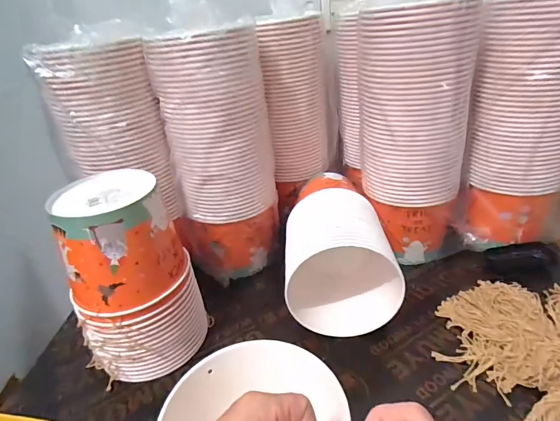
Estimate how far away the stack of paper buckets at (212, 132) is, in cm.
62.0
